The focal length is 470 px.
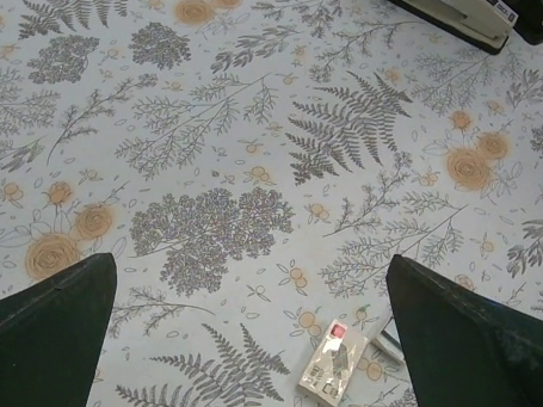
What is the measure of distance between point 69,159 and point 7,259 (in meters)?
0.095

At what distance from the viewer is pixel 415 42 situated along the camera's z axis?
0.504m

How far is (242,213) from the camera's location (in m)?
0.386

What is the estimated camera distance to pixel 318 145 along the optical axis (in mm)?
427

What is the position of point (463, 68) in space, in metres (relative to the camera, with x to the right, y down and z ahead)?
(0.201, -0.141, 0.496)

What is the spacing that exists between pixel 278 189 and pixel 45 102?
0.221m

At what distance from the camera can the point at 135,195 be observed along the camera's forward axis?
0.380 meters

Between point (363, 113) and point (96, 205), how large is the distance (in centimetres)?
25.7

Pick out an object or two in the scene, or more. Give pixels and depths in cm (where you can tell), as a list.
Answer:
- block [390,334]
- box [334,363]: 32.3 cm

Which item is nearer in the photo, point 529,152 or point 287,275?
point 287,275

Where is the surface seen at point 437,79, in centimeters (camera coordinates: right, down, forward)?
(16.9, -12.7, 48.4)

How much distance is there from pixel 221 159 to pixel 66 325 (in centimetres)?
30.5

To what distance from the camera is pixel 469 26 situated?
51.3 cm

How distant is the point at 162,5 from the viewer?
48.2 cm

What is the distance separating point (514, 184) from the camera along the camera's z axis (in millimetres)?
435

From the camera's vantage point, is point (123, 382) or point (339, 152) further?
point (339, 152)

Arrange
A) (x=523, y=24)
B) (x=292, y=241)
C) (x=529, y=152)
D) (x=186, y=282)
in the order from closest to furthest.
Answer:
(x=186, y=282) → (x=292, y=241) → (x=529, y=152) → (x=523, y=24)

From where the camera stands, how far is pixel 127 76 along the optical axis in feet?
1.425
